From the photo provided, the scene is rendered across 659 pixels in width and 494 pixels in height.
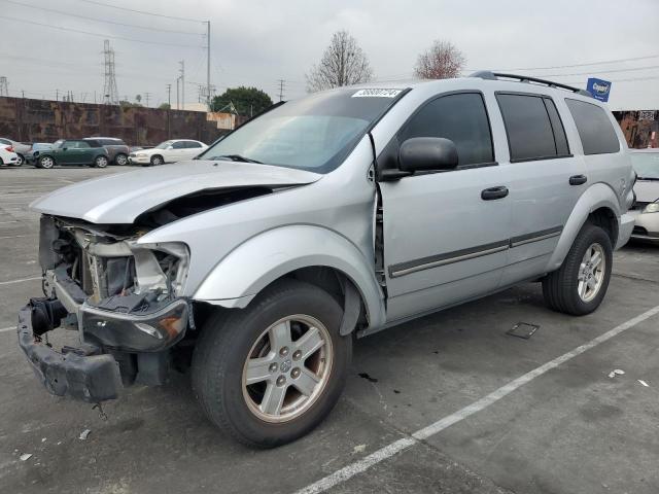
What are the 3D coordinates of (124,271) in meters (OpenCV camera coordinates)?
(-0.97, 0.11, 2.56)

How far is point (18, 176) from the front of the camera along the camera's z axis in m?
21.0

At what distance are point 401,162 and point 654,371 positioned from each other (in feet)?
8.15

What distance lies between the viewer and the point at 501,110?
3.87 metres

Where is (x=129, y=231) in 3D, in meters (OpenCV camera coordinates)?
(-0.93, -0.07, 2.53)

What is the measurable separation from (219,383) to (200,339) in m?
0.23

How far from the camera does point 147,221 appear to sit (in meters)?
2.55

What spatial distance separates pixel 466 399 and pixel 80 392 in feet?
7.25

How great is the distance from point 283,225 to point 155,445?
53.4 inches

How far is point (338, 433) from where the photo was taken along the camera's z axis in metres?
2.95

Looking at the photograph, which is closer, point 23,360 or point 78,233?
point 78,233

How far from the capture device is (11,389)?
3484 millimetres

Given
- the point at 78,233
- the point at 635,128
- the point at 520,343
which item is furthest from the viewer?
the point at 635,128

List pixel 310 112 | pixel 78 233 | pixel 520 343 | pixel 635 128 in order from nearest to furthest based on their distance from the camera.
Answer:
pixel 78 233
pixel 310 112
pixel 520 343
pixel 635 128

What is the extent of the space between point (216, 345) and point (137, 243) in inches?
22.7

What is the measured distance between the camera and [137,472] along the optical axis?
103 inches

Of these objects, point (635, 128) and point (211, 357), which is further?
point (635, 128)

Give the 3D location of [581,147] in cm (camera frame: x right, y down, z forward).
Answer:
(212, -84, 456)

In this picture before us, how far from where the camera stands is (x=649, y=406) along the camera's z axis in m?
3.31

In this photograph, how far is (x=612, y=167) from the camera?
485 cm

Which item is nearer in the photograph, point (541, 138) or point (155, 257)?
point (155, 257)

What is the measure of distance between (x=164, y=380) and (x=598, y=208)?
3.93m

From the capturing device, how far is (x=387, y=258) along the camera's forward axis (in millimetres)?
3070
